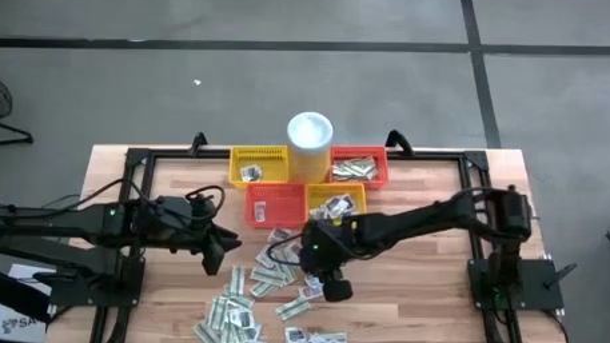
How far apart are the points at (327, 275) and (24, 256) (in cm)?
60.7
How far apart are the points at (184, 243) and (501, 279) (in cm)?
65.5
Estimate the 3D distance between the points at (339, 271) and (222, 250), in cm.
30.9
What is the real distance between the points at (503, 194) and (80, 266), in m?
0.820
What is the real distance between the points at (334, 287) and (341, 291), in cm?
1.8
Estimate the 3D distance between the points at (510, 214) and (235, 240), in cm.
50.8
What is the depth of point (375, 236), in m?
0.794
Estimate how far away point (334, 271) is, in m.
0.957
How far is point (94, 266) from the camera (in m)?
0.888
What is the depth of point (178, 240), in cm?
79.2
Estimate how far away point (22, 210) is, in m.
0.703
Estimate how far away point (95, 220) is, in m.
0.719
